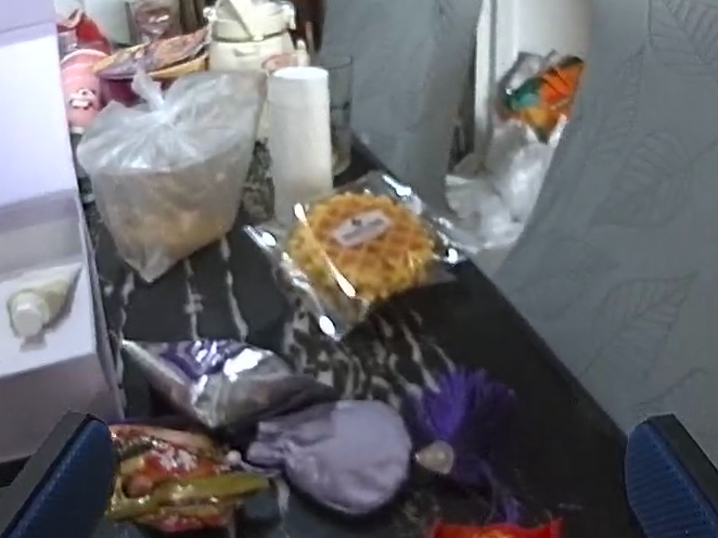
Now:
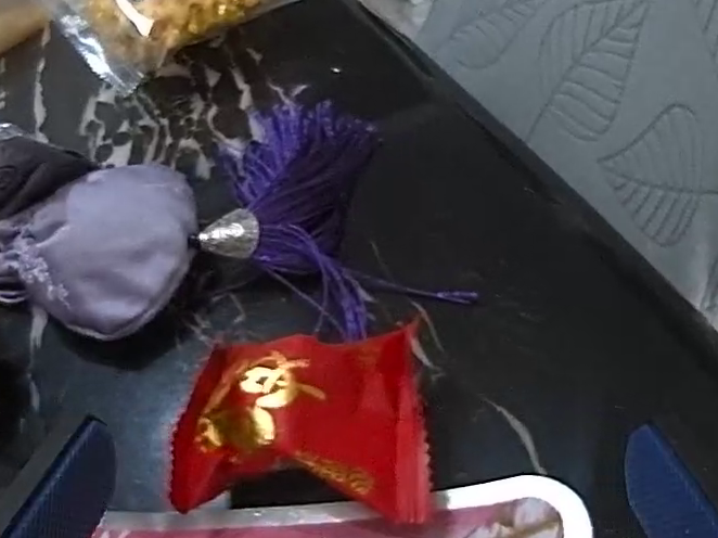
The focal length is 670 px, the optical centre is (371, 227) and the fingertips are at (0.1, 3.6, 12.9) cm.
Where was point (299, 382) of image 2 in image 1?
out of view
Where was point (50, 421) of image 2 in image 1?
out of view
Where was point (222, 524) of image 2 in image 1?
out of view
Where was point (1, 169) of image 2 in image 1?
[280, 391]
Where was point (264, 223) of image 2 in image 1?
[457, 453]
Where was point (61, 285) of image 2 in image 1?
[326, 476]
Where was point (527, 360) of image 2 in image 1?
out of view
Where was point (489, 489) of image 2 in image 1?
out of view
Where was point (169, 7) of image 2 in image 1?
[369, 276]
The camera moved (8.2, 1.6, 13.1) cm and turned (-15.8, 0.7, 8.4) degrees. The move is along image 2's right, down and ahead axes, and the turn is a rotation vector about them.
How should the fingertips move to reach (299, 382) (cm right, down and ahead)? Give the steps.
Same point in image 1: out of view, so can't triangulate
Depth ≈ 14.2 cm
Right of the camera = (x - centre x) · depth / focal length = (299 - 371) · 14.2 / 670 = -1.5 cm
Down from the camera = (y - centre y) · depth / focal length = (382 - 227) · 14.2 / 670 = 3.3 cm
Offset = (right, down, depth) - fingertips = (-1.5, 3.3, 14.2) - (0.1, 3.6, 12.9) = (-1.6, -0.3, 1.3) cm
Between the fingers? maybe
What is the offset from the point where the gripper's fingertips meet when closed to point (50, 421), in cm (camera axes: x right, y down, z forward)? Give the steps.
Same point in image 1: out of view, so can't triangulate
Depth ≈ 18.4 cm
Right of the camera ≈ -9.9 cm
Down from the camera ≈ 6.0 cm
Offset = (right, down, depth) - fingertips = (-9.9, 6.0, 18.4) - (0.1, 3.6, 12.9) = (-10.0, 2.4, 5.5) cm
Between the fingers? no
